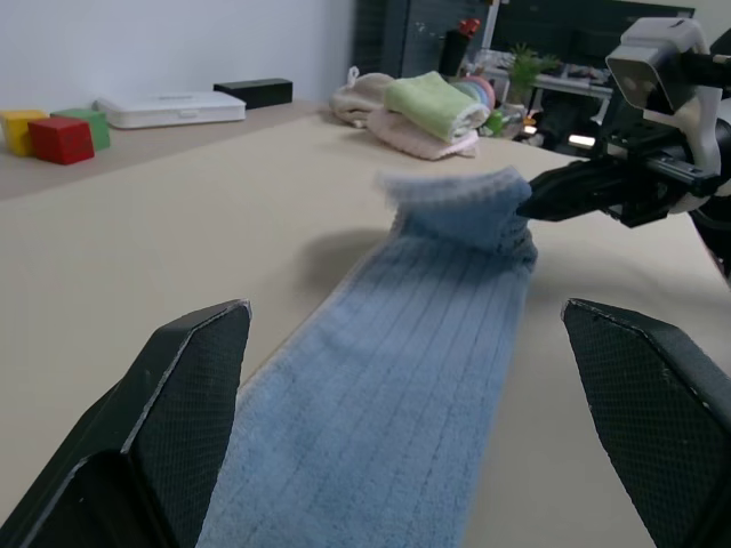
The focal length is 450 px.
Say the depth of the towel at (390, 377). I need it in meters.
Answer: 0.223 meters
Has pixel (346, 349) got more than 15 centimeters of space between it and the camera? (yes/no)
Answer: yes
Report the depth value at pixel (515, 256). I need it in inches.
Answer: 13.9 inches
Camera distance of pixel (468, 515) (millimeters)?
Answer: 174 millimeters
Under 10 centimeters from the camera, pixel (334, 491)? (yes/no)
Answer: no
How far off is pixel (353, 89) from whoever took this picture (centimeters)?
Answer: 80.1 centimeters
